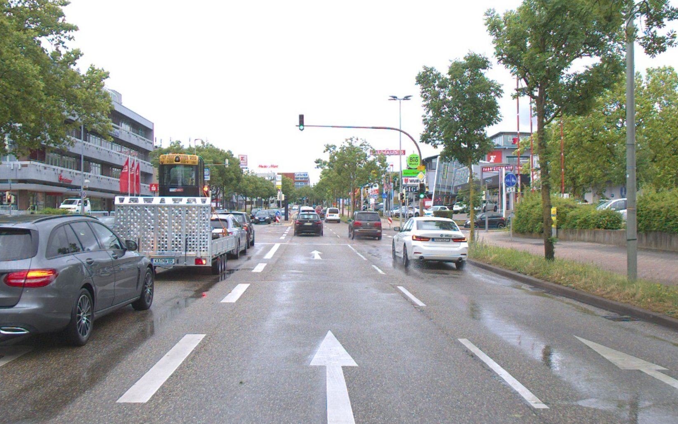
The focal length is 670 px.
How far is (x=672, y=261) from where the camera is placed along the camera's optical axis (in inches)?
728

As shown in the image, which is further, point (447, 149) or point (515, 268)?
point (447, 149)

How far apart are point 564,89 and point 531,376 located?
475 inches

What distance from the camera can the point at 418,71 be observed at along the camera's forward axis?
2608 centimetres

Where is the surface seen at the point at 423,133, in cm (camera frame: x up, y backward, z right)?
(293, -2631, 331)

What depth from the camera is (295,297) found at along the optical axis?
12163 millimetres

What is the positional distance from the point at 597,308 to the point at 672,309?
131 centimetres

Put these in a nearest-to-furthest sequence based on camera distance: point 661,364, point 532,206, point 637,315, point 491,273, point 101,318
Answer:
point 661,364, point 101,318, point 637,315, point 491,273, point 532,206

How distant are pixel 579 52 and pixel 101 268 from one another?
44.9 feet

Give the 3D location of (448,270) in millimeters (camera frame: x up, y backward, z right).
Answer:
(-1570, -18878, 3073)

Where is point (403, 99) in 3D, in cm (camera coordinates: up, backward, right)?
(880, -5473, 529)

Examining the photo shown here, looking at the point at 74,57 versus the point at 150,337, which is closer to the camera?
the point at 150,337

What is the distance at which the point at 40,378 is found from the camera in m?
6.31

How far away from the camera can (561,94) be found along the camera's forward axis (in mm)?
16722

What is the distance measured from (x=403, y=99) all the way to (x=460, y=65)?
2970 centimetres

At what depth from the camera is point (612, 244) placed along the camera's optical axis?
26.1 meters

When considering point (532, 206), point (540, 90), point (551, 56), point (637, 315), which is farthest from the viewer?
point (532, 206)

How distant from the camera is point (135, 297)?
32.6 ft

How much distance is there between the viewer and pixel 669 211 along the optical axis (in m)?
22.3

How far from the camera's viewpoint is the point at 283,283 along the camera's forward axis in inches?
568

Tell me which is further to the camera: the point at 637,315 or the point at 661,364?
the point at 637,315

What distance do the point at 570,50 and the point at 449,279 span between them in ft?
18.9

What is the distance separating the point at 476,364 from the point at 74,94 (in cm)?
2495
